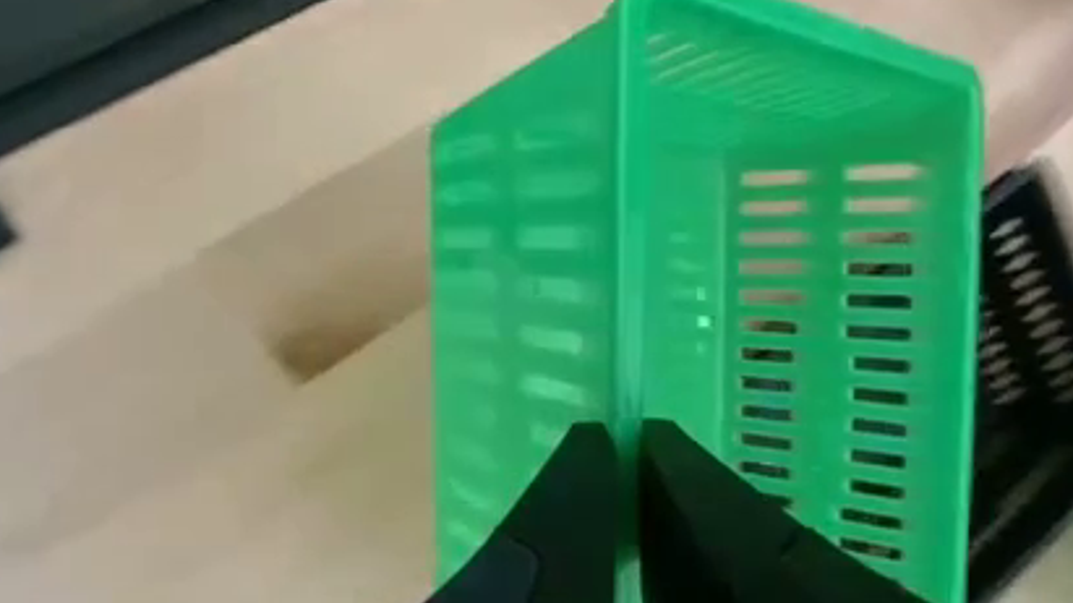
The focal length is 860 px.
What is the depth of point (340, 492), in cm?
24.1
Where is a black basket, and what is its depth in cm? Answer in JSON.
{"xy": [1056, 405], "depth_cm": 31.4}
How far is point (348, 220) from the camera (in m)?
0.247
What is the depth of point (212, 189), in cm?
23.3
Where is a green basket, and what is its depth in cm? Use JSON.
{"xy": [706, 202], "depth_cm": 19.4}
